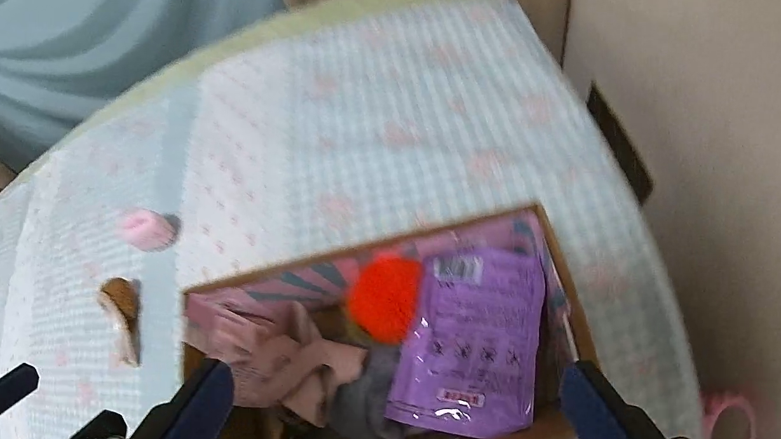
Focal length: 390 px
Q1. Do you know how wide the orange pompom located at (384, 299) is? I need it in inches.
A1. 2.2 in

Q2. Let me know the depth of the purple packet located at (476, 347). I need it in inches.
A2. 11.2 in

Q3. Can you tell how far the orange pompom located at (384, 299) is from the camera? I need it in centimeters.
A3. 30.1 cm

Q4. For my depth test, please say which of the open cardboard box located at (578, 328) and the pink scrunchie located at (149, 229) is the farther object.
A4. the pink scrunchie

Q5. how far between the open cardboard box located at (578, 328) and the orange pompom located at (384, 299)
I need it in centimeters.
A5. 14.6 cm

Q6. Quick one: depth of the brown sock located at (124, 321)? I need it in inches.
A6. 16.5 in

